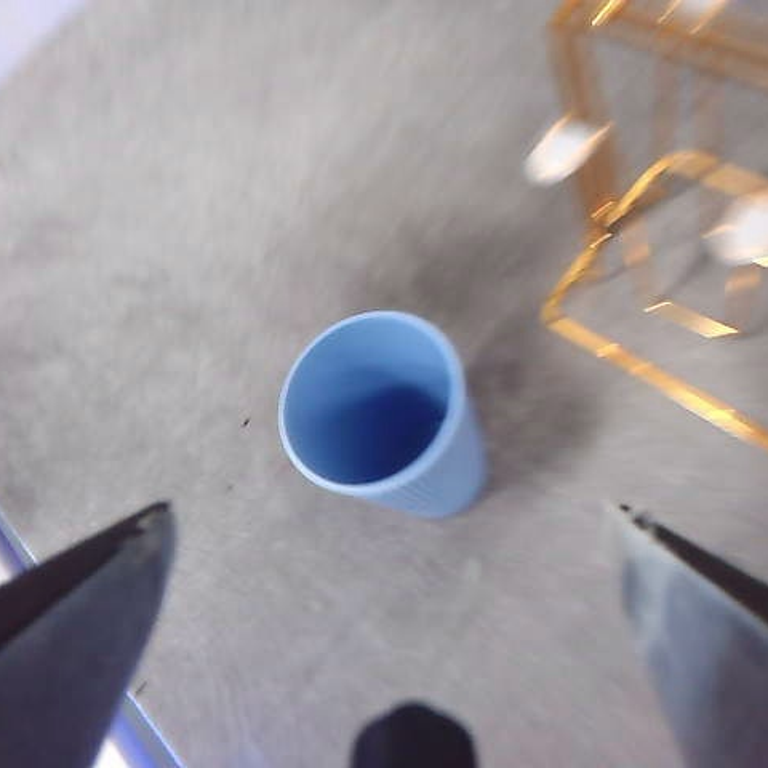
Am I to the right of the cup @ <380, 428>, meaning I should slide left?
yes

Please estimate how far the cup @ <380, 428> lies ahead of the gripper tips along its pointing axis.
roughly 0.226 m

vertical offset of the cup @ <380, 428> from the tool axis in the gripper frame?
0.086 m down

